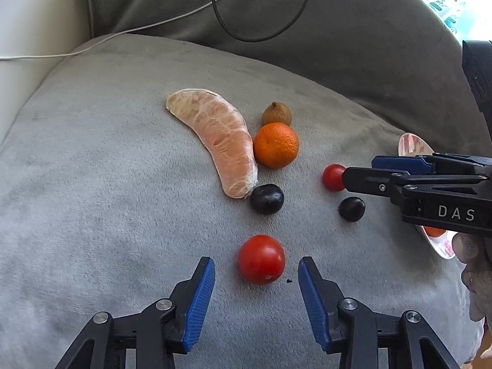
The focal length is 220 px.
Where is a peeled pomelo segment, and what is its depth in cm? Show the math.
Location: (218, 124)
Endpoints: (205, 147), (244, 120)
Size in the image = sqrt((244 - 205)^2 + (147 - 120)^2) = 47 px
Real size ≈ 3.7 cm
Depth = focal length * real size / size in the image = 220 * 3.7 / 47 = 17.3 cm
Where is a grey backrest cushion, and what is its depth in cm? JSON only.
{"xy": [366, 37], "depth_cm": 19.2}
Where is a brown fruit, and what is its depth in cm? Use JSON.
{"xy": [278, 112], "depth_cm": 18.1}
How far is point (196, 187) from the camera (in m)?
0.156
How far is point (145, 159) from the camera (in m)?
0.149
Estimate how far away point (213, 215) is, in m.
0.153
